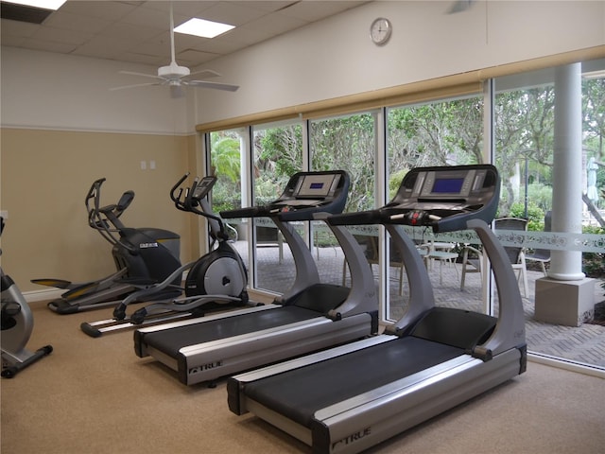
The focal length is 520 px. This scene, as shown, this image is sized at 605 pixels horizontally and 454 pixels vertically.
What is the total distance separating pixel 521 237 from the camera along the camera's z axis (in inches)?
159

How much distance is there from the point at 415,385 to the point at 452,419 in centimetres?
39

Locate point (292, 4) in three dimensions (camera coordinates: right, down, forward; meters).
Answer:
(-0.09, -2.10, 4.95)

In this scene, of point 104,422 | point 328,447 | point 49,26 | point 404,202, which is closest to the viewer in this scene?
point 328,447

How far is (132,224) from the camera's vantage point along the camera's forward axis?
23.6 feet

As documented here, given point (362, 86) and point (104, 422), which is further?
point (362, 86)

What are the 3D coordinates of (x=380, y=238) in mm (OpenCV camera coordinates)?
(749, 114, 5035)

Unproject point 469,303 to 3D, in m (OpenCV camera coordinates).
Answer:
(1.47, 0.67, 4.63)

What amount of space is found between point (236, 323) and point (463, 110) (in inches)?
104

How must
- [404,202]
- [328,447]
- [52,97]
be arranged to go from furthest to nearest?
[52,97] > [404,202] > [328,447]

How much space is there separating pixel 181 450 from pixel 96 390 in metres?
1.12

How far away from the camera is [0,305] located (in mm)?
3768

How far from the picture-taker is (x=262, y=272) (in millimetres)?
6863

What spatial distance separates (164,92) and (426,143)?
418 cm

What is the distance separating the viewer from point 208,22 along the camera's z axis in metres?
5.46

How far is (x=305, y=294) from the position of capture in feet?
16.0

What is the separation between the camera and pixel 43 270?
6.49m

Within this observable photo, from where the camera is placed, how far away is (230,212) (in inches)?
185

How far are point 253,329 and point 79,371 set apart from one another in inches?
52.6

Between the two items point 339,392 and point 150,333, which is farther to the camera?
point 150,333

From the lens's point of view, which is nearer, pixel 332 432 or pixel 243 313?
pixel 332 432

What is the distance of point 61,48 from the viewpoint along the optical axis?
20.7 ft

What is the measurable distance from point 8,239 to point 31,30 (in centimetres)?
240
